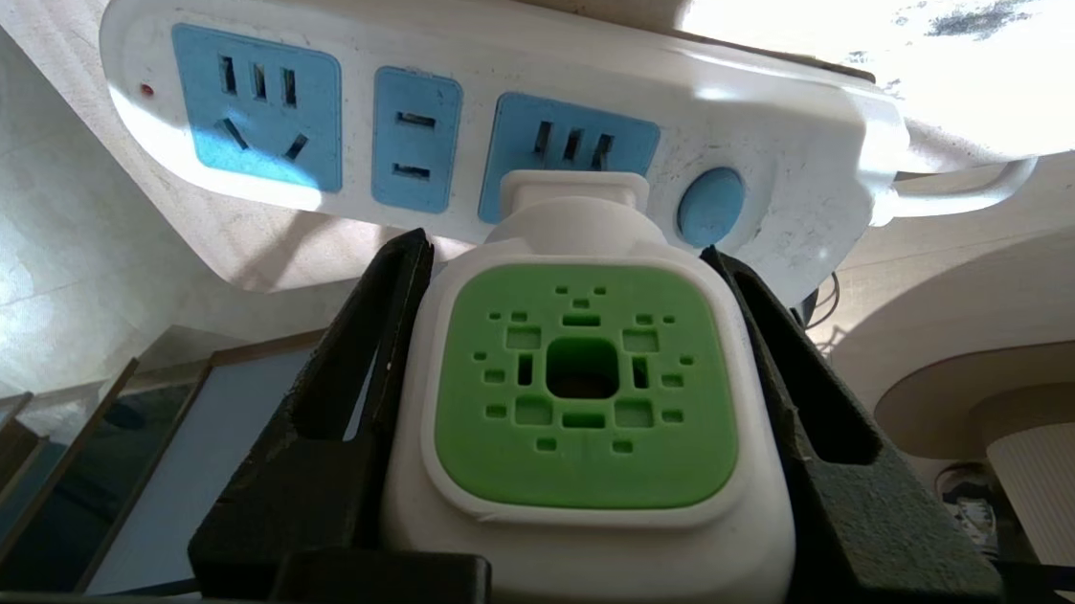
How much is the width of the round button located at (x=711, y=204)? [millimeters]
19 millimeters.

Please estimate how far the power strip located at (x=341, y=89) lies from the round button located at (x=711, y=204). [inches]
3.5 inches.

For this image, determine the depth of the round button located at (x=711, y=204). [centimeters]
14.4 centimeters.

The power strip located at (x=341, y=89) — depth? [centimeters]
13.6 centimeters.

